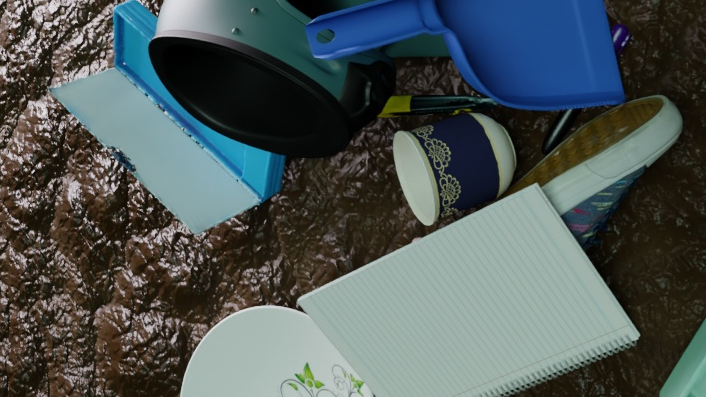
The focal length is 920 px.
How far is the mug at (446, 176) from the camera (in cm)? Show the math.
Edge pixels: (399, 183), (513, 145)
Physical size ≈ 10.7 cm
Apparent size = sqrt((513 - 399)^2 + (183 - 145)^2) = 120 px
Depth = focal length * physical size / apparent size = 920 * 10.7 / 120 = 82.0 cm
